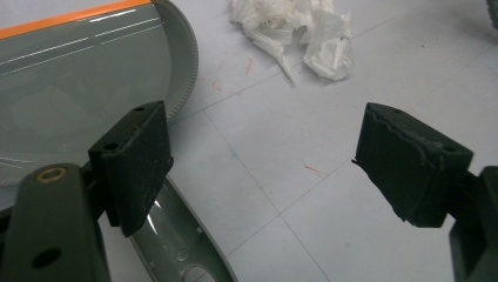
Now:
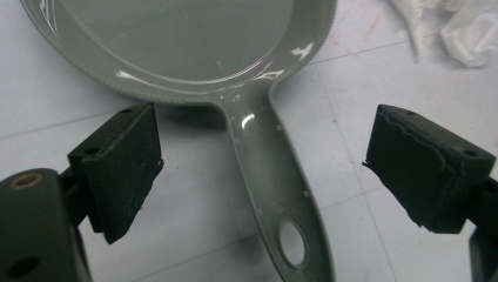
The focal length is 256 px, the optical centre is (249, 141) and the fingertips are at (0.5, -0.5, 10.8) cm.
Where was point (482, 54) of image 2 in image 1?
[340, 69]
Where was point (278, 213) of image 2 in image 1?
[182, 260]
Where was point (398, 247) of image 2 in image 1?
[330, 257]
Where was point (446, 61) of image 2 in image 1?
[318, 80]
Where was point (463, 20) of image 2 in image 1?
[315, 47]
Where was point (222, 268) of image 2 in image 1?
out of view
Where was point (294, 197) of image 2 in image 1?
[195, 239]
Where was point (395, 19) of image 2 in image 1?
[265, 58]
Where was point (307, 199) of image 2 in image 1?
[203, 235]
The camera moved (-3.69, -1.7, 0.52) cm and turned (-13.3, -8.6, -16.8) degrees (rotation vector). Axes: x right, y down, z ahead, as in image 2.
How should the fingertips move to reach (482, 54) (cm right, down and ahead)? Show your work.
Match in image 1: (340, 69)
Lens distortion: small
Without the rotation = (340, 69) rotated by (13.3, 8.6, 16.8) degrees = (427, 33)
Disparity in x = 427 - 482 = -55 px
Pixels from centre = 427 - 249 = 178 px
Depth = (focal length * move right - pixels from centre * move ahead) / disparity = (256 * (-3.69) - 178 * 0.52) / (-55) = (-944.64 - 92.56) / (-55) = -1037.2 / (-55) = 18.9 cm
Right of the camera ≈ 17.4 cm
Down from the camera ≈ -6.5 cm
Offset = (right, down, depth) - fingertips = (17.4, -6.5, 18.9) - (0.5, -0.5, 10.8) = (16.9, -6.0, 8.1) cm
If I closed now, would that point be between the fingertips? no
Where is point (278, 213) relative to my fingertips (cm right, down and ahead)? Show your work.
Match in image 1: (182, 260)
Lens distortion: small
Without the rotation = (182, 260) rotated by (13.3, 8.6, 16.8) degrees = (204, 176)
Disparity in x = 204 - 278 = -74 px
Pixels from centre = 204 - 249 = -45 px
Depth = (focal length * move right - pixels from centre * move ahead) / disparity = (256 * (-3.69) - (-45) * 0.52) / (-74) = (-944.64 - (-23.4)) / (-74) = -921.24 / (-74) = 12.4 cm
Right of the camera = (x - centre x) * depth / focal length = (278 - 249) * 12.4 / 256 = 1.4 cm
Down from the camera = (y - centre y) * depth / focal length = (213 - 141) * 12.4 / 256 = 3.5 cm
Offset = (right, down, depth) - fingertips = (1.4, 3.5, 12.4) - (0.5, -0.5, 10.8) = (0.9, 4.0, 1.6) cm
If I closed now, would that point be between the fingertips? no
